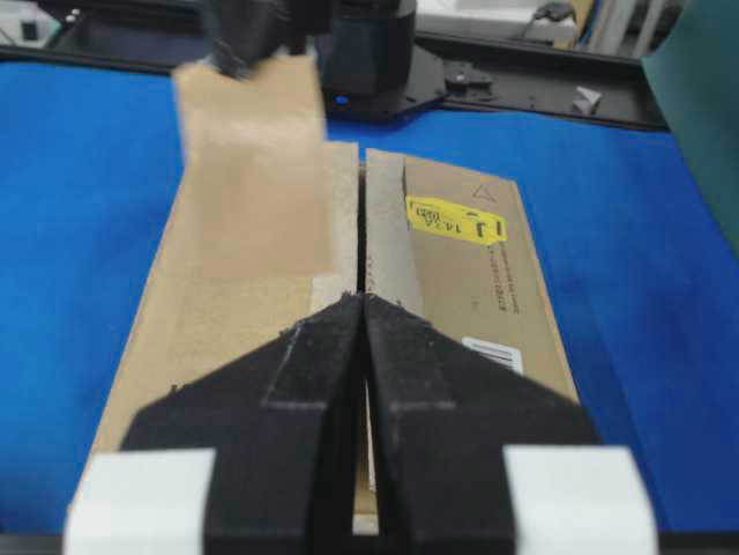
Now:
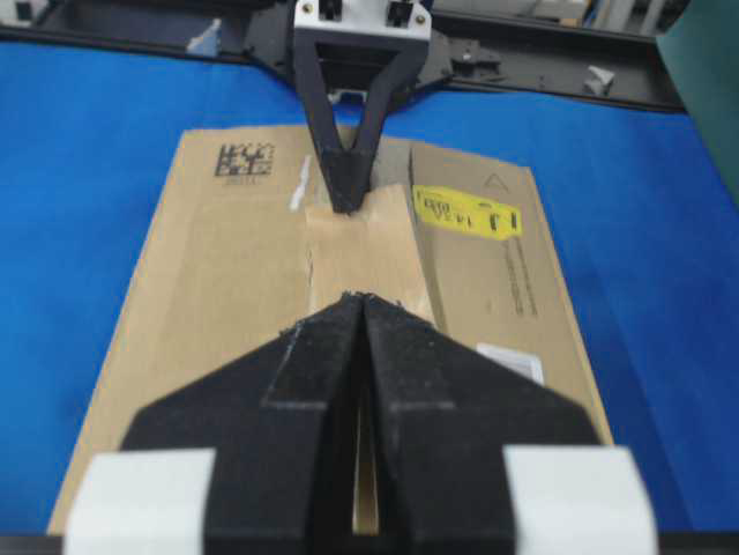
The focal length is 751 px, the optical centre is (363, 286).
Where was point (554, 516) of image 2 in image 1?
on the gripper
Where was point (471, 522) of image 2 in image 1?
on the gripper
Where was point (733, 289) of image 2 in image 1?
[709, 297]
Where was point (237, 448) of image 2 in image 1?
on the gripper
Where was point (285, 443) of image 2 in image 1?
on the gripper
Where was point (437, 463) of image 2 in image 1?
on the gripper
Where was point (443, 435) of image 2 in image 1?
on the gripper
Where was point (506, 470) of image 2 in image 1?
on the gripper
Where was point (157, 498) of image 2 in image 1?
on the gripper
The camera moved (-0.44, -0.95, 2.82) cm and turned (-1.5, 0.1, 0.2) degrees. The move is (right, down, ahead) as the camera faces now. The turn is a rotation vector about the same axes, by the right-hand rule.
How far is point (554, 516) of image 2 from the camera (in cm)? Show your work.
Match in image 1: it moves with the camera, so can't triangulate
Depth by eye ≈ 7.9 cm
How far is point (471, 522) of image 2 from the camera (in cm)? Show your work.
Match in image 1: it moves with the camera, so can't triangulate
Depth by eye ≈ 7.8 cm
